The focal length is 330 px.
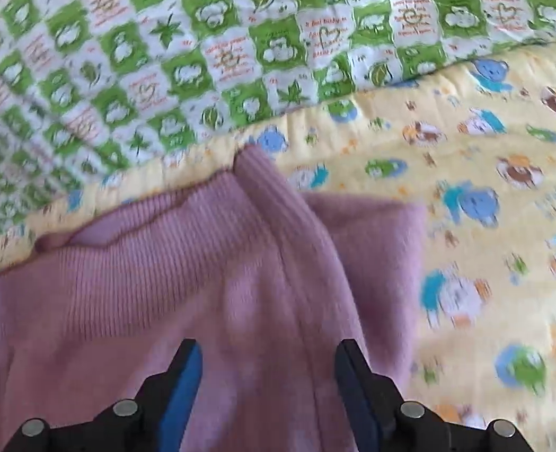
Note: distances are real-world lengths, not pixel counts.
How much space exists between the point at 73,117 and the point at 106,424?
0.298 m

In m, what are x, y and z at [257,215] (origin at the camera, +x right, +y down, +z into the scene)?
(-0.011, -0.006, 0.170)

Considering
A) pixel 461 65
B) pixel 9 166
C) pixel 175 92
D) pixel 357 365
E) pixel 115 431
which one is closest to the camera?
pixel 115 431

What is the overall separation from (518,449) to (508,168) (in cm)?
17.1

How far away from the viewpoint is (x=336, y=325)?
123 millimetres

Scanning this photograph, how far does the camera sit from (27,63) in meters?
0.208

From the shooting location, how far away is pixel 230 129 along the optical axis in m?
0.289

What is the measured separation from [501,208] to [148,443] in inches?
7.60

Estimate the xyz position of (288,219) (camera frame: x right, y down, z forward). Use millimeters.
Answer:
(5, -3, 159)

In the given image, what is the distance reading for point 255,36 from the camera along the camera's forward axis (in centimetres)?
22.1

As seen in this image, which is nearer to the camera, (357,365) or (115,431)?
(115,431)

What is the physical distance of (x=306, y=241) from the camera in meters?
0.148

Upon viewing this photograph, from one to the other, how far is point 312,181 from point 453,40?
16.3cm

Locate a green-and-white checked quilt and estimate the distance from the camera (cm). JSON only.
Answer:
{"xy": [217, 19], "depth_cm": 21.2}

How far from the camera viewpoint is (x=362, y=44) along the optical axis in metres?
0.228

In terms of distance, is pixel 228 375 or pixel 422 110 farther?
pixel 422 110

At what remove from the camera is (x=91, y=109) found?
0.858ft

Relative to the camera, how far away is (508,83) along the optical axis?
0.630 ft
